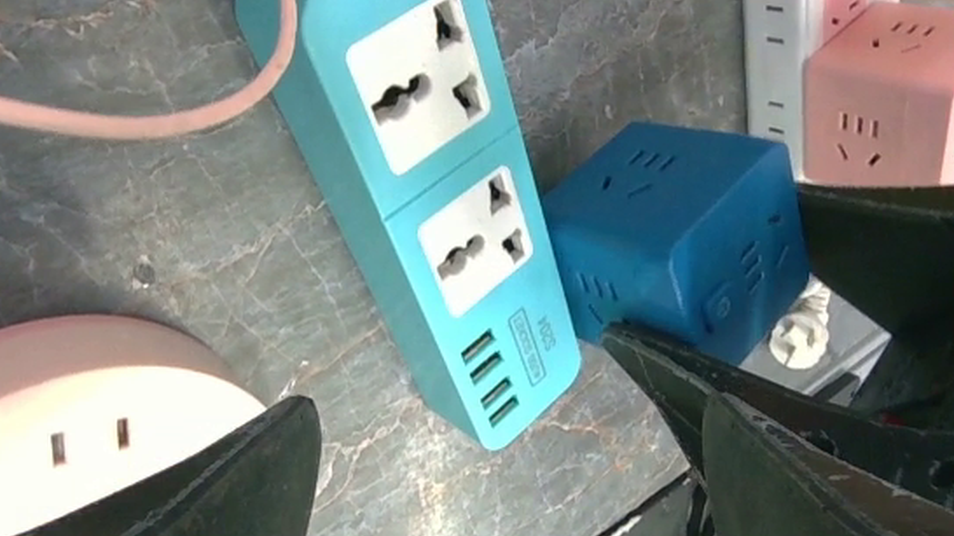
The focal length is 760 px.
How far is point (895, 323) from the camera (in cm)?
25.3
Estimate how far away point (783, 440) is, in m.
0.11
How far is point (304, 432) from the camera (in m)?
0.14
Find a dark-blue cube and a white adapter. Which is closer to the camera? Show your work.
Dark-blue cube: at (671, 213), depth ≈ 21.5 cm
White adapter: at (65, 405), depth ≈ 15.3 cm
Compare the depths: 15.3 < 21.5
Closer: white adapter
